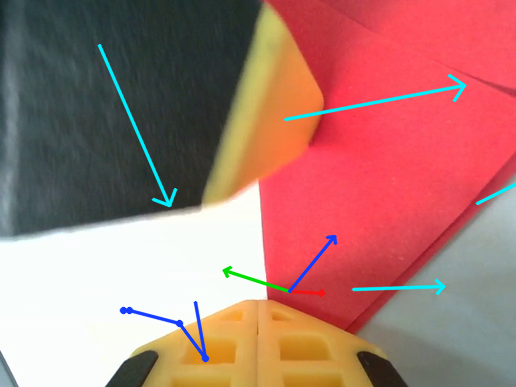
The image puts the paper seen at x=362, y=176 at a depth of 0.078 meters.
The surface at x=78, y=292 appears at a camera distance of 0.157 meters.
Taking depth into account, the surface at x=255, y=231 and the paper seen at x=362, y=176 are 0.037 meters apart.
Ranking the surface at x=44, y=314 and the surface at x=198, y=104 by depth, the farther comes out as the surface at x=44, y=314.
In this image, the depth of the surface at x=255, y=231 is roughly 0.097 meters.
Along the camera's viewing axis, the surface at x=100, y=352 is 0.145 meters out.
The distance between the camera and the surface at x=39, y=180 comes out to 0.042 meters.
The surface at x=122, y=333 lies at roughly 0.135 meters from the camera.
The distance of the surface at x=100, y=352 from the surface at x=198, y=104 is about 0.146 meters.
